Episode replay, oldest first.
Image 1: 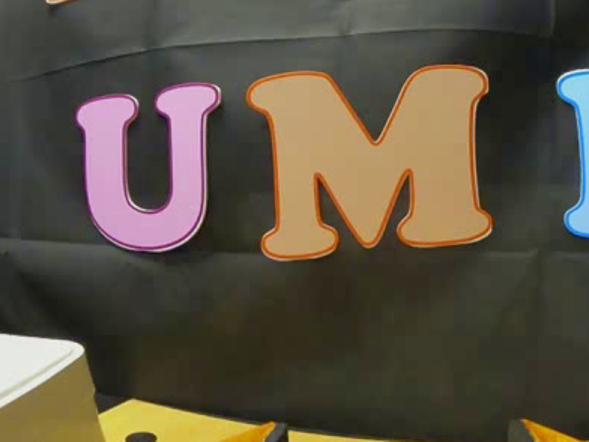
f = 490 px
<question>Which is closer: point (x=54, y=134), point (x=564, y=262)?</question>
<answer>Point (x=564, y=262).</answer>
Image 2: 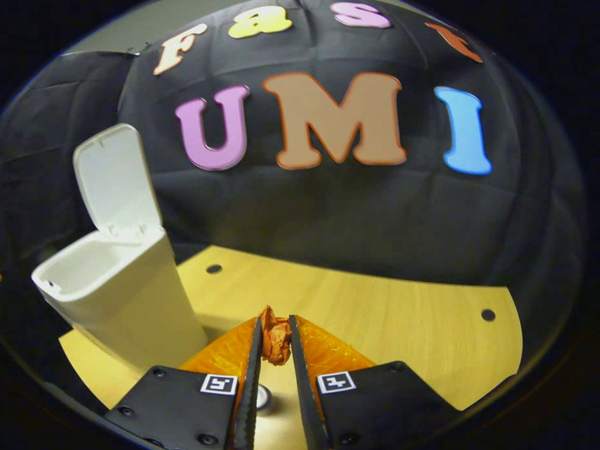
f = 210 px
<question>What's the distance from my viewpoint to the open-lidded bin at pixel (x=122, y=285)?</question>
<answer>About 5.4 inches.</answer>
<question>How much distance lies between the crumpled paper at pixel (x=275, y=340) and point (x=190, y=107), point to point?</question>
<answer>About 28.8 inches.</answer>
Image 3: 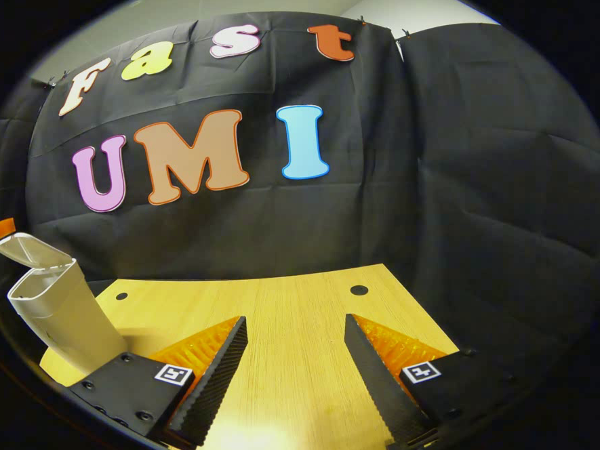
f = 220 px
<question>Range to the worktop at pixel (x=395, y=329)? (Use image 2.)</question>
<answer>About 13.8 inches.</answer>
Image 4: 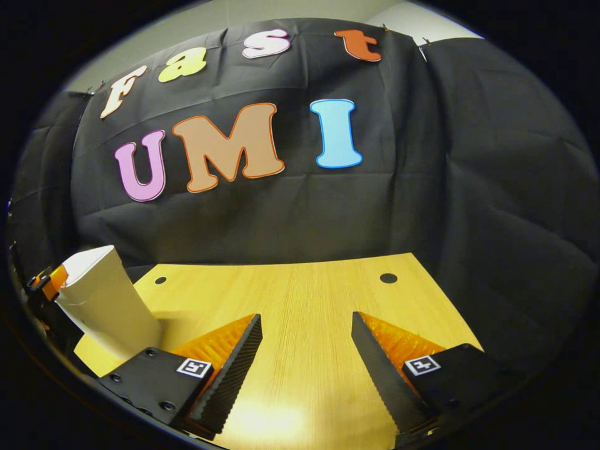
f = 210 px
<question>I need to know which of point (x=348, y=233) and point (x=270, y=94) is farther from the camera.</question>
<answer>Point (x=348, y=233).</answer>
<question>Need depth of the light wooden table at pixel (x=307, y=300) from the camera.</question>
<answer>About 21.3 inches.</answer>
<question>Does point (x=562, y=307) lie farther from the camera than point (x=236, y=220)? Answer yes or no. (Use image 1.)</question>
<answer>No.</answer>
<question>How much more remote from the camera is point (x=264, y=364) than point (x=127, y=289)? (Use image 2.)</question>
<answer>About 5.4 inches.</answer>
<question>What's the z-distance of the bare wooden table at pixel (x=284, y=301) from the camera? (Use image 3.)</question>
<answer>About 24.7 inches.</answer>
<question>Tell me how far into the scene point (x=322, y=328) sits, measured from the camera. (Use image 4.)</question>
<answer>About 17.0 inches.</answer>
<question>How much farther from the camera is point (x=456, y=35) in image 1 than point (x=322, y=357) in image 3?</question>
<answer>9.7 inches.</answer>
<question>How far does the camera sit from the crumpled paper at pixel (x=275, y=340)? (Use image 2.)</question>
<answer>About 4.5 inches.</answer>
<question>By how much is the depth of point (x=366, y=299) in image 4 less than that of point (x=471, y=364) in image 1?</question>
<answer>5.0 inches.</answer>
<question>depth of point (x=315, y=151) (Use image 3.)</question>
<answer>About 26.5 inches.</answer>
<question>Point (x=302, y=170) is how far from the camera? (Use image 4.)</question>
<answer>About 24.9 inches.</answer>
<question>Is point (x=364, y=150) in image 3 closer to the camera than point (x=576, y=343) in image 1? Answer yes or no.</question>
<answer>No.</answer>
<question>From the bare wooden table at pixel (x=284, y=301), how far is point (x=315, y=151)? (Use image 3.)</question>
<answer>About 20.9 inches.</answer>
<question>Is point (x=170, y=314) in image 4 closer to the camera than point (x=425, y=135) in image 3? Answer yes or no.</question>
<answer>Yes.</answer>
